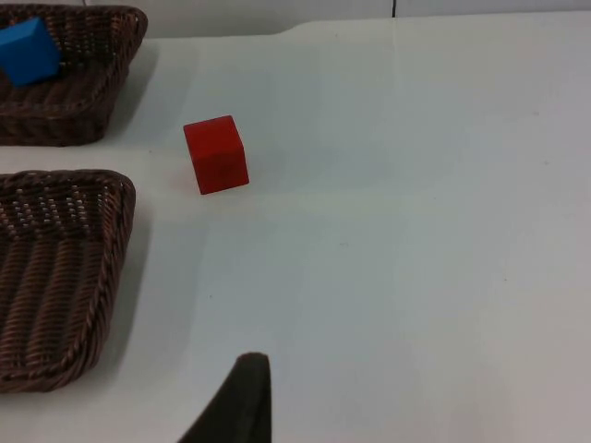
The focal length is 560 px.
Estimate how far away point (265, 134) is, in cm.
60.0
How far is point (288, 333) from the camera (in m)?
0.442
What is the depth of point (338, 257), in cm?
48.9
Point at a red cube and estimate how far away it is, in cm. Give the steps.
Location: (216, 154)
Endpoints: (208, 120), (226, 189)
Size in the image = √((226 - 208)² + (189 - 120)²) = 71 px
Physical size ≈ 6.7 cm
Depth = focal length × physical size / size in the image = 560 × 6.7 / 71 = 52.8 cm
